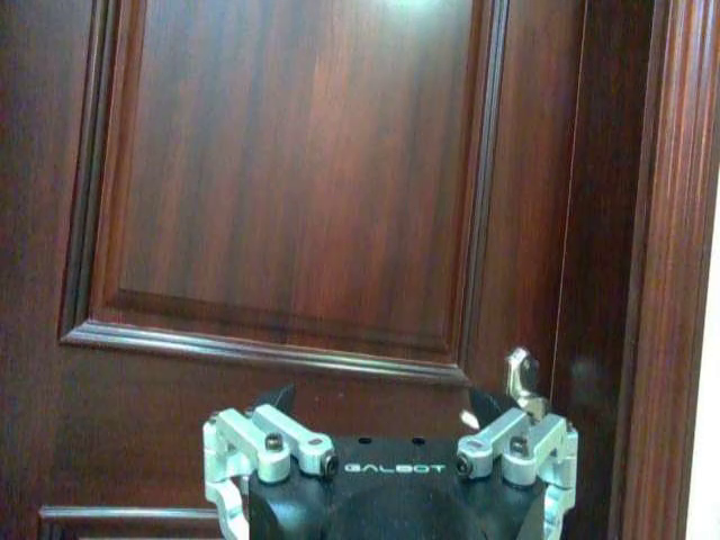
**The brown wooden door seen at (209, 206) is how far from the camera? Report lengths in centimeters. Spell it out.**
thirty-nine centimetres

